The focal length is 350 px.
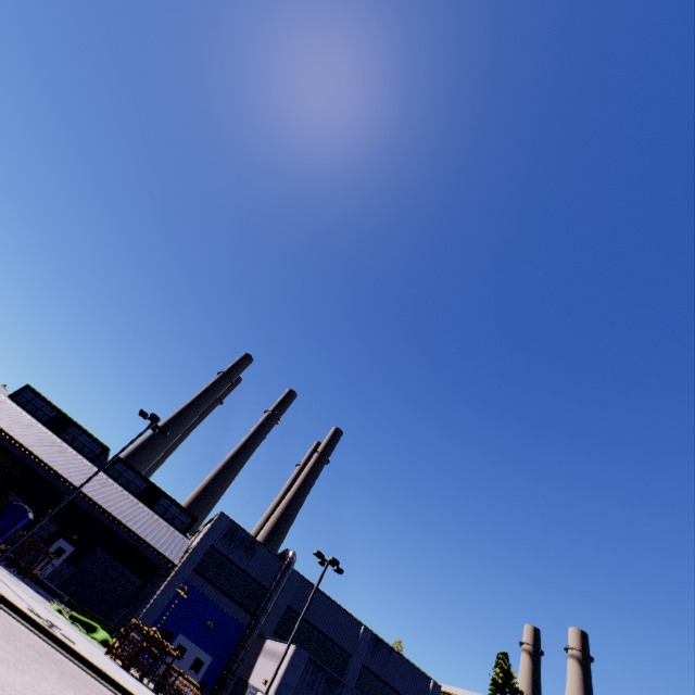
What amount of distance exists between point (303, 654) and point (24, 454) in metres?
29.7

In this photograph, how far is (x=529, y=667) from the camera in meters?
51.0

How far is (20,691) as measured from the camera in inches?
311

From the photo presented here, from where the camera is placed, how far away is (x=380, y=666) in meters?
29.6

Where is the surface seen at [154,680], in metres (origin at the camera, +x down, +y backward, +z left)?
(21.85, -22.81, 12.65)

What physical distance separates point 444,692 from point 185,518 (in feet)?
156

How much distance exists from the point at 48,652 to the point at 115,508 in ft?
60.5

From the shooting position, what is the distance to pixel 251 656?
25.4 metres

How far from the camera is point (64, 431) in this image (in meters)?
36.0

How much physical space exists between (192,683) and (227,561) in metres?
9.94

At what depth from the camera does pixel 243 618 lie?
2684cm

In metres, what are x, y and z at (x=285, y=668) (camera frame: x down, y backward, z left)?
(18.54, -20.08, 3.61)

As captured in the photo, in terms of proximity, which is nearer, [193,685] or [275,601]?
[193,685]

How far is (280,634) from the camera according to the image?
2742 centimetres

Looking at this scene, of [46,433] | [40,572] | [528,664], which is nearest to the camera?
[40,572]

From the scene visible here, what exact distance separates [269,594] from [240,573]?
2918mm

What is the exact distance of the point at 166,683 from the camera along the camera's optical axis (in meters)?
18.0

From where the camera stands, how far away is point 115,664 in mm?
17266

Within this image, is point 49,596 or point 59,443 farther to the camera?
point 59,443

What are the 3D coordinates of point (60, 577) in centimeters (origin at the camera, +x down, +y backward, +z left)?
(1876, -2839, 2347)

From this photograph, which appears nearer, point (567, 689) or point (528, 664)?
point (567, 689)

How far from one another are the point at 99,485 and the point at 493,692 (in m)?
37.4

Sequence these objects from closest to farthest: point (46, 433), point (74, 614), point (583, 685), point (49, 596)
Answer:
point (74, 614) < point (49, 596) < point (46, 433) < point (583, 685)
